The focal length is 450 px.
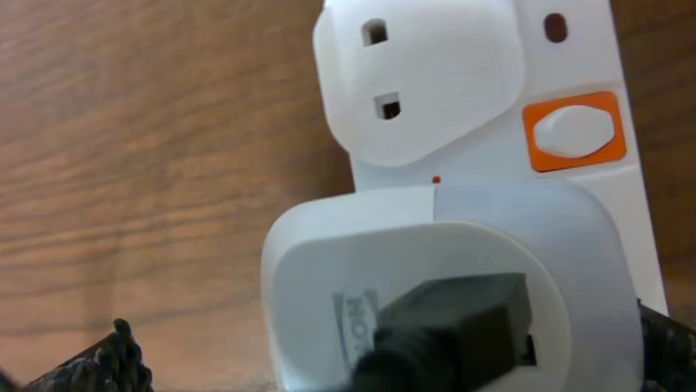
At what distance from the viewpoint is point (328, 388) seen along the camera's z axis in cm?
8.3

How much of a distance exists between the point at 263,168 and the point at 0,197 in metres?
0.13

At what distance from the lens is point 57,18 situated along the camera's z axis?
18.2cm

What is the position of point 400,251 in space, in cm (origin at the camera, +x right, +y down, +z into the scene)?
(0.9, 0.9, 7.6)

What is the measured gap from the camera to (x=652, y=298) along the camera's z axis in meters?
0.10

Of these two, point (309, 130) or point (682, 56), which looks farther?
point (309, 130)

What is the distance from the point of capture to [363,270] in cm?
7.9

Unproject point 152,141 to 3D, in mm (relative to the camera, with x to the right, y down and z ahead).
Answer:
(-73, -20, 168)

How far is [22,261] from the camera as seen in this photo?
0.640ft

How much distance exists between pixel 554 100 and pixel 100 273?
175 mm

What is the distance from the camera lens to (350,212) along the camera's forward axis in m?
0.08

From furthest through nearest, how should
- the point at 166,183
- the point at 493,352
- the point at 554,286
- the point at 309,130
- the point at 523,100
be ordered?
the point at 166,183 > the point at 309,130 > the point at 523,100 > the point at 554,286 > the point at 493,352

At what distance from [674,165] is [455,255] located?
3.06 inches

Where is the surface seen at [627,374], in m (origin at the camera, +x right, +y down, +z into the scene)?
(0.044, 0.028, 0.070)

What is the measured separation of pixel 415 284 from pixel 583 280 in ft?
0.09

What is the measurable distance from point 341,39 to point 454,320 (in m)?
0.08

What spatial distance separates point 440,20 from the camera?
3.97 inches

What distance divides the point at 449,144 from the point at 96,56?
0.15 m

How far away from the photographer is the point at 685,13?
11.0 centimetres

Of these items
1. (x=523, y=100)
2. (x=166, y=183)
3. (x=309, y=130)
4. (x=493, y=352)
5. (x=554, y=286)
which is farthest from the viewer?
(x=166, y=183)

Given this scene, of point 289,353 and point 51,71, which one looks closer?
point 289,353

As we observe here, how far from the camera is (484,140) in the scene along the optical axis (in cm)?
10.1
